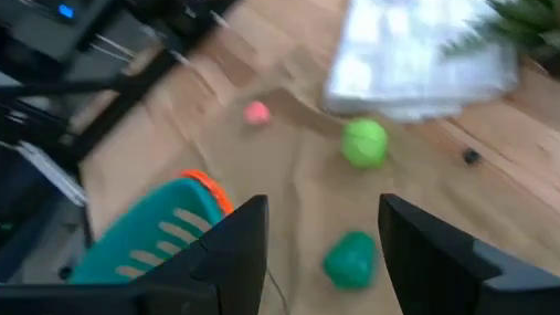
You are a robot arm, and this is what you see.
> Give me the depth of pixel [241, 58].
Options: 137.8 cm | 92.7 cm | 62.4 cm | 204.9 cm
62.4 cm
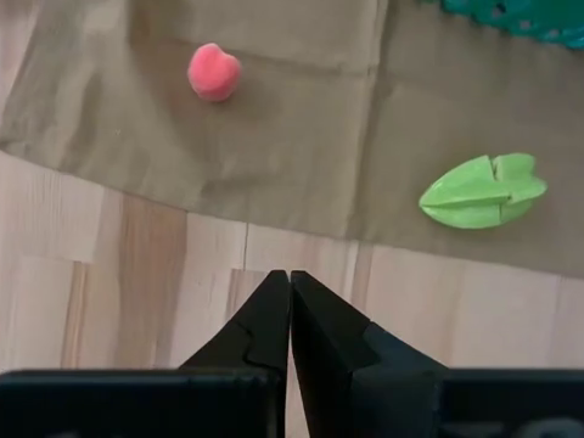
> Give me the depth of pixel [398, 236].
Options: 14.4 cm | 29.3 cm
29.3 cm
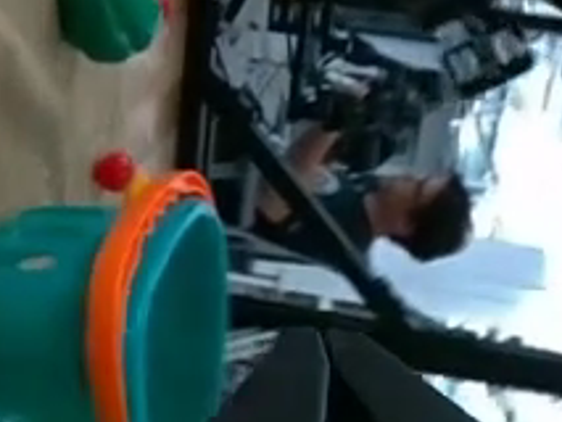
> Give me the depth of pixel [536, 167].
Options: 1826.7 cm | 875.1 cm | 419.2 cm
419.2 cm
